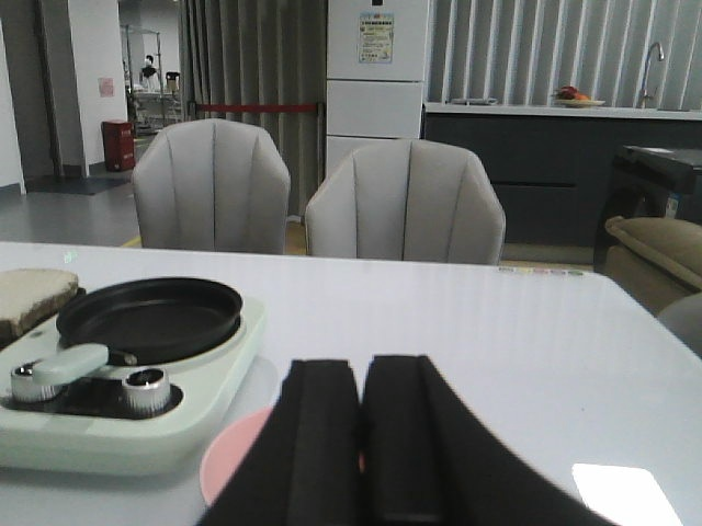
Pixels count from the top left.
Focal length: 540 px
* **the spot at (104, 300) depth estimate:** 54.8 cm
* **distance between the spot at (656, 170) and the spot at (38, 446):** 197.8 cm
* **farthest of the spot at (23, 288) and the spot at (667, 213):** The spot at (667, 213)
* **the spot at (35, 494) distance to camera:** 39.2 cm
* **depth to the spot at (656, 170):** 184.6 cm
